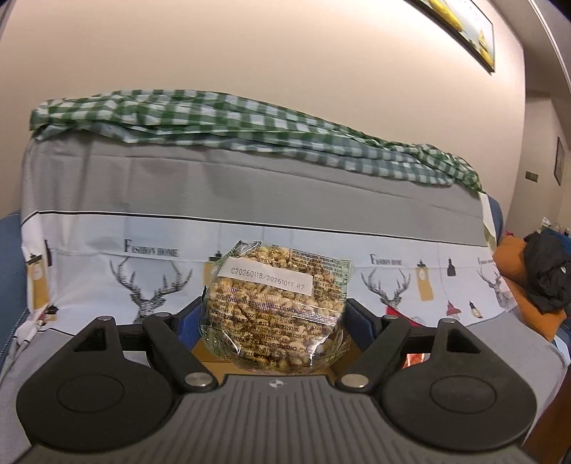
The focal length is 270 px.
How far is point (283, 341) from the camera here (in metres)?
0.121

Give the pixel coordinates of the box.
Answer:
(211, 355)

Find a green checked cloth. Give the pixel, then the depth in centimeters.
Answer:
(228, 121), 55.8 centimeters

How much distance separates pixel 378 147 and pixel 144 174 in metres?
0.636

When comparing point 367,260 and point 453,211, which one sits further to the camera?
point 453,211

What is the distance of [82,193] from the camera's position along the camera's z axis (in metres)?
0.456

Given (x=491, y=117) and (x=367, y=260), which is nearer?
(x=367, y=260)

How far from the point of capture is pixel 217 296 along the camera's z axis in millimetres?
129

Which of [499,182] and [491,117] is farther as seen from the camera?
[499,182]

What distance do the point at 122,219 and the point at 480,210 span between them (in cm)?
134.6

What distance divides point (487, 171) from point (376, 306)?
1.185 metres

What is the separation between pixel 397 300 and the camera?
0.680 meters

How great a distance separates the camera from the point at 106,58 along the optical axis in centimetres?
50.8

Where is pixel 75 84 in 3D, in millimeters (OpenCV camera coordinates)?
(-590, -450, 499)

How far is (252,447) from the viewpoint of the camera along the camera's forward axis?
0.039m

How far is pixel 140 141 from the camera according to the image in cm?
49.0

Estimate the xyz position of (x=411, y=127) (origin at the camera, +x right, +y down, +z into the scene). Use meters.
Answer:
(0.518, -0.433, 0.878)

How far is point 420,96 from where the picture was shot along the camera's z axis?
0.852m

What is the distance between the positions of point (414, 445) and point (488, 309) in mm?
1055
